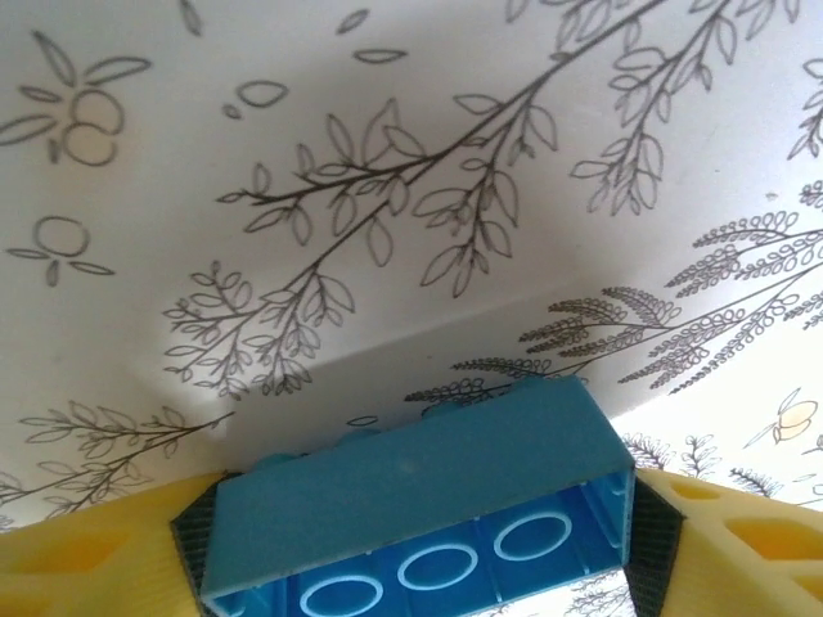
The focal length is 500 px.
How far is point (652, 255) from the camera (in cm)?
8.1
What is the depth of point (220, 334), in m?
0.074
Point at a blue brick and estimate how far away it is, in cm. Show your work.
Pixel: (467, 510)
Edges: (202, 584), (630, 458)
Apparent size = sqrt((630 - 202)^2 + (584 - 458)^2) = 446 px
True size: about 6.7 cm
Distance from the camera = focal length * true size / apparent size = 500 * 6.7 / 446 = 7.5 cm
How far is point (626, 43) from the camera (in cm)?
6.1
